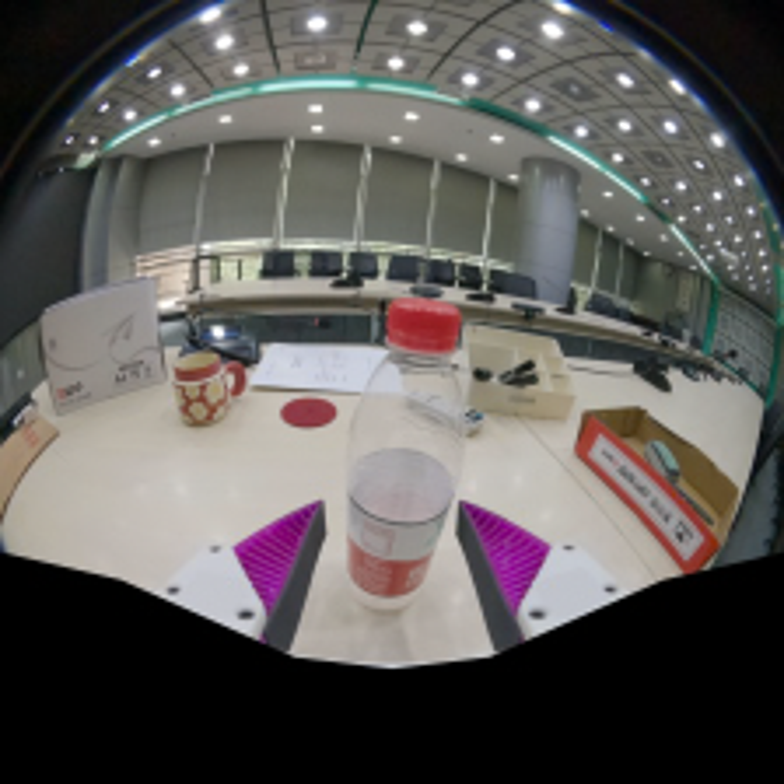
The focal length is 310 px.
Q1. What's the grasp width for the bottle at 407,425, in cm? Digits only.
A1. 5.2

Q2. For the log: distance between the cup at 204,386 and the red disc at 306,411, in cm? Digits only.
A2. 16.6

